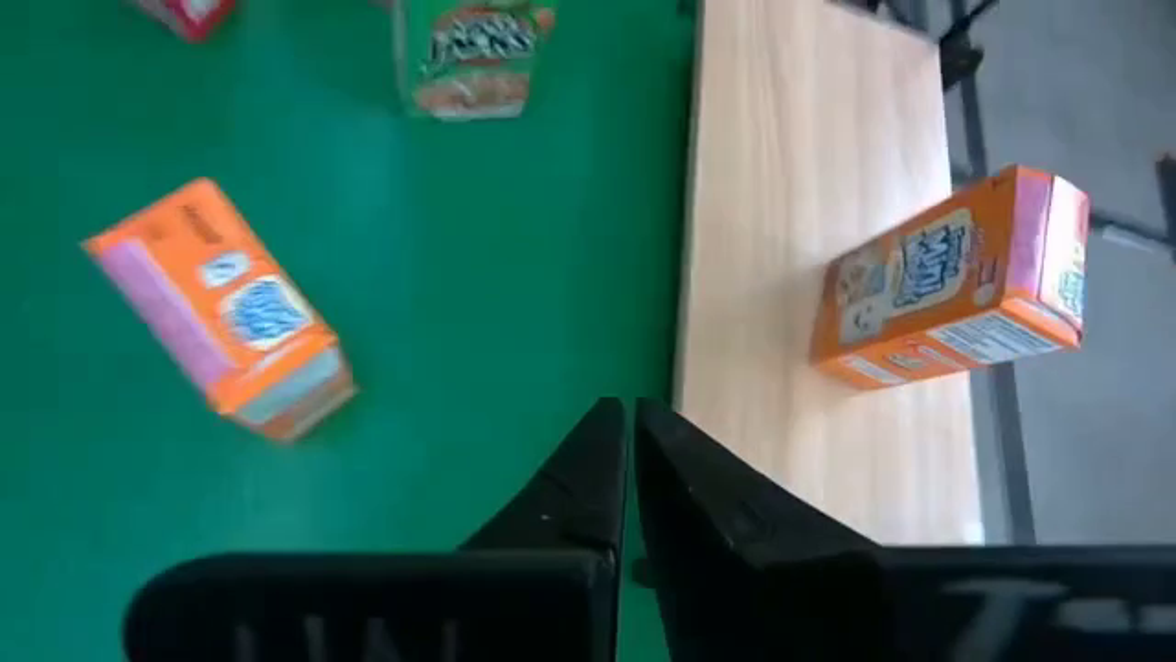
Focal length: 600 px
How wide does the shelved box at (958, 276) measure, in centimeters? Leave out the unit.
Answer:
8.1
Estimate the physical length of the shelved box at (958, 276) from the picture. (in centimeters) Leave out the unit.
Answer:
12.6
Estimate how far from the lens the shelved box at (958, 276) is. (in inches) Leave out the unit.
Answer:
10.2
